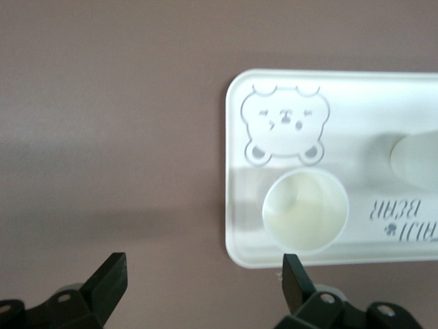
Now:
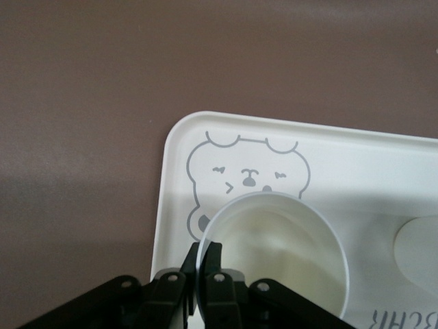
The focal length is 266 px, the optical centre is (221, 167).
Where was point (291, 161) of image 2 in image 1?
[315, 102]
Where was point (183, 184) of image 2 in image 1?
[239, 126]
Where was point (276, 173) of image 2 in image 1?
[304, 112]
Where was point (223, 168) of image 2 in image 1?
[266, 111]
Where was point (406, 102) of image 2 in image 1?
[405, 44]
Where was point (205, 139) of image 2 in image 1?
[252, 91]
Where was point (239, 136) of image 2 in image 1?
[277, 86]
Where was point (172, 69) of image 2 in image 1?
[221, 38]
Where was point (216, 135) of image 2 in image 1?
[260, 87]
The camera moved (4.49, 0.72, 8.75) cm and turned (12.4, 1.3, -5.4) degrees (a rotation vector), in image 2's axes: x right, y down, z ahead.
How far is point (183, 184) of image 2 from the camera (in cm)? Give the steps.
Same point in image 1: (239, 126)
Lens distortion: small
With the camera's turn undone = (239, 126) rotated by (-12.4, -1.3, 5.4) degrees = (234, 185)
Shift in x = 234 - 183 = 51 px
Pixels from centre = 234 - 221 = 13 px
Depth = (focal length * move right - pixels from centre * move ahead) / shift = (266 * 4.49 - 13 * 8.75) / 51 = (1194.34 - 113.75) / 51 = 1080.59 / 51 = 21.2 cm
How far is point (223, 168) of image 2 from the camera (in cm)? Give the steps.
Same point in image 1: (266, 111)
Lens distortion: small
With the camera's turn undone = (266, 111) rotated by (-12.4, -1.3, 5.4) degrees = (261, 173)
Shift in x = 261 - 223 = 38 px
Pixels from centre = 261 - 221 = 40 px
Depth = (focal length * move right - pixels from centre * move ahead) / shift = (266 * 4.49 - 40 * 8.75) / 38 = (1194.34 - 350) / 38 = 844.34 / 38 = 22.2 cm
